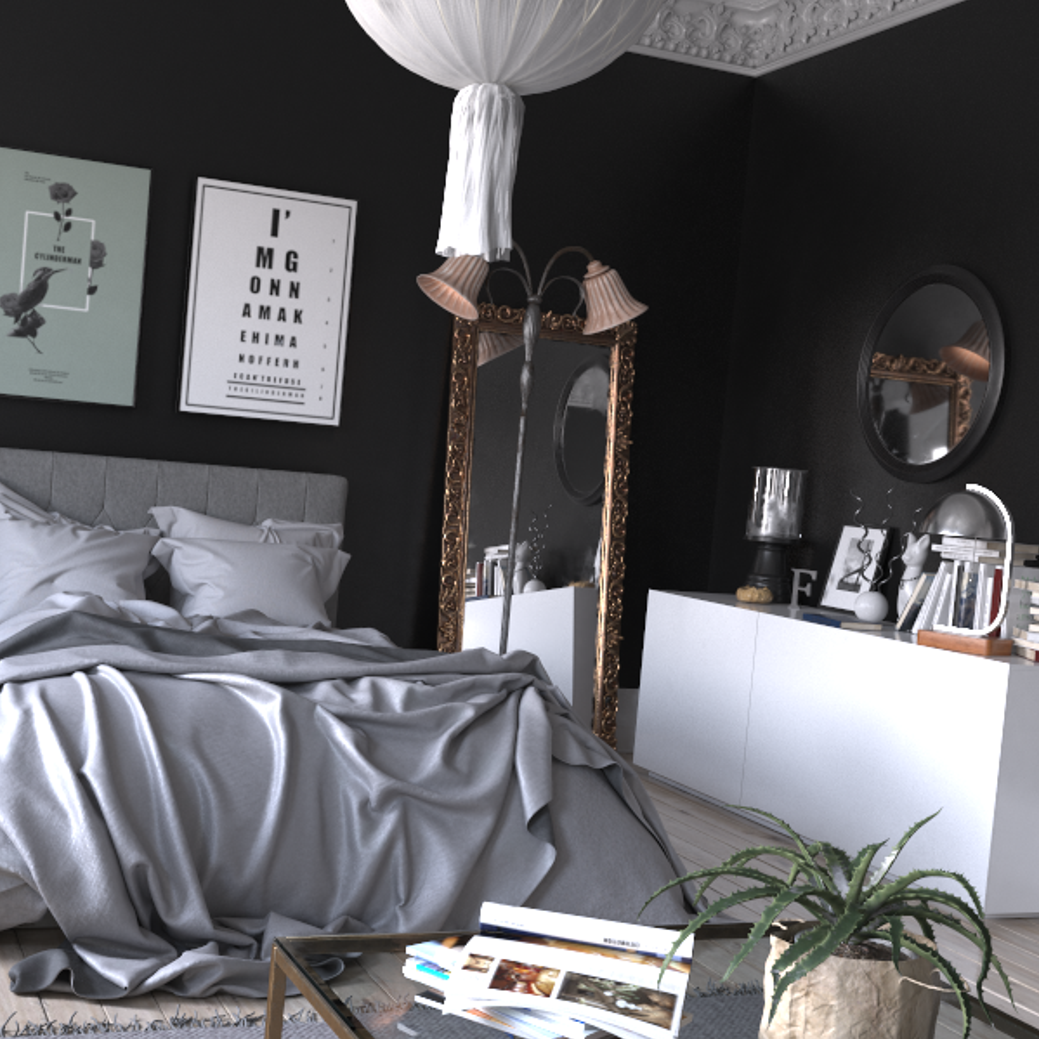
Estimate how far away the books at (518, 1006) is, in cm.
227.0
